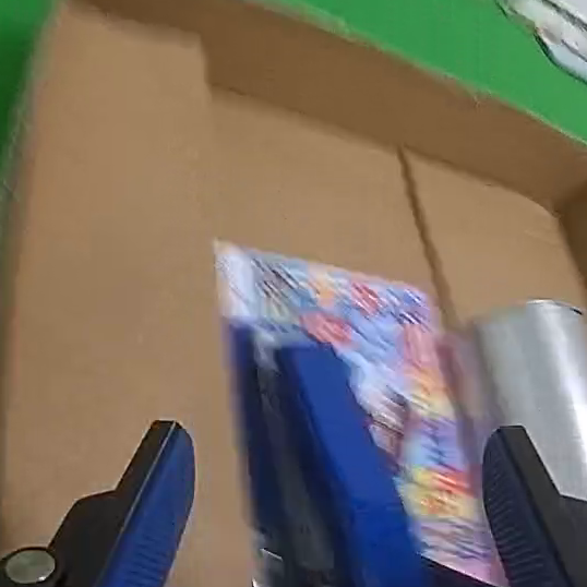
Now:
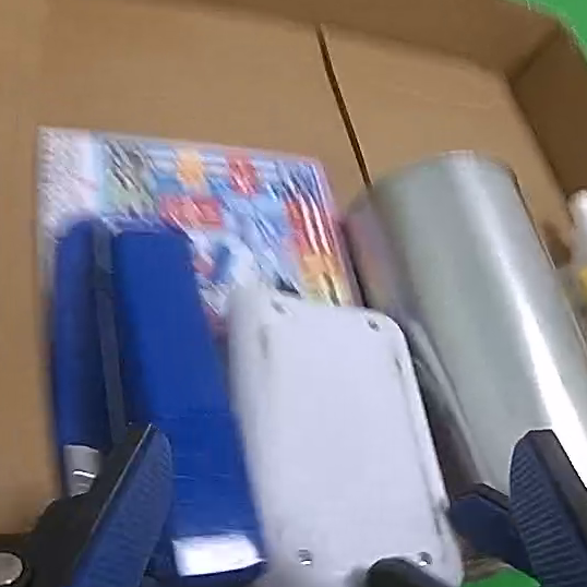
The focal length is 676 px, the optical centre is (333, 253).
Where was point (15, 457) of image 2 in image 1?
[219, 538]
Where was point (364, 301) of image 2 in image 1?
[463, 416]
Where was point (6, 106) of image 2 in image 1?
[183, 221]
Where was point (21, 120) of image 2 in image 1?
[198, 237]
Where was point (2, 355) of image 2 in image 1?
[204, 453]
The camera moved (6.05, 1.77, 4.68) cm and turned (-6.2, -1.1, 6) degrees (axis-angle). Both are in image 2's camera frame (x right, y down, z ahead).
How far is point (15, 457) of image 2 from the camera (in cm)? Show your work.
Match in image 1: (219, 538)
Lens distortion: too large to triangulate
Depth ~ 15.5 cm
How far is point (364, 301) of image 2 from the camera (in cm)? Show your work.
Match in image 1: (463, 416)
Lens distortion: small
With the camera's turn undone = (463, 416) rotated by (6.2, 1.1, -6) degrees = (486, 326)
Parallax in x = 486 - 364 = 122 px
Pixels from centre = 486 - 333 = 153 px
Depth = (focal length * move right - pixels from centre * move ahead) / parallax = (676 * 6.05 - 153 * 4.68) / 122 = (4089.8 - 716.04) / 122 = 3373.76 / 122 = 27.7 cm
